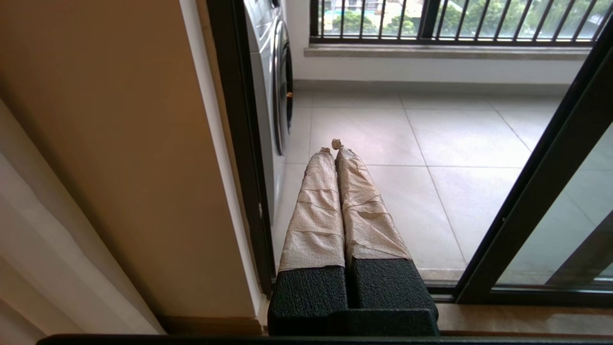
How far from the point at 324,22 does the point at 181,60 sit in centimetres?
184.3

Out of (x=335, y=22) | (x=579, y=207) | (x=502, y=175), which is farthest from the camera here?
(x=335, y=22)

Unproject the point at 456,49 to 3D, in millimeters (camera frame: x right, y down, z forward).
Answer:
(931, -804, 1989)

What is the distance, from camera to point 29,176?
434 millimetres

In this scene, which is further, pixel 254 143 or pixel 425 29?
pixel 425 29

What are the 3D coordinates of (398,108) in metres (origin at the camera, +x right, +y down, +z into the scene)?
(0.563, -0.430, 1.994)

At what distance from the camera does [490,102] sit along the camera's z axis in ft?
6.72

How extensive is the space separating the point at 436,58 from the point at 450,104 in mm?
309

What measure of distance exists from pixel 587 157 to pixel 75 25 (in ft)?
2.92

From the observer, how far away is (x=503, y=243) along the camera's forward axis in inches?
31.52

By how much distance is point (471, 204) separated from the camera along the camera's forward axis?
136.5 cm

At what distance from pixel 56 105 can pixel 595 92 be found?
859mm

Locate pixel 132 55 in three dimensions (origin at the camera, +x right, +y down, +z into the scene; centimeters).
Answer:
(-22.7, -15.2, 39.2)

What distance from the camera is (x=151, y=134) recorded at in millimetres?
470

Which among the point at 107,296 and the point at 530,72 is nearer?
the point at 107,296

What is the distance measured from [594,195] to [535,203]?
15.6 centimetres

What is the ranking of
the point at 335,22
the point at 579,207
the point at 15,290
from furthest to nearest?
1. the point at 335,22
2. the point at 579,207
3. the point at 15,290

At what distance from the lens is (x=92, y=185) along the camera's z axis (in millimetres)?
542

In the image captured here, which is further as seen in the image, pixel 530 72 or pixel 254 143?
pixel 530 72

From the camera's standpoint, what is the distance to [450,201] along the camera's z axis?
54.13 inches

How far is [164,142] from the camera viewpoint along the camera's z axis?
0.48 meters

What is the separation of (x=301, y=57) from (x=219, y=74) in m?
1.66

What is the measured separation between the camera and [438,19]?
198.2 centimetres
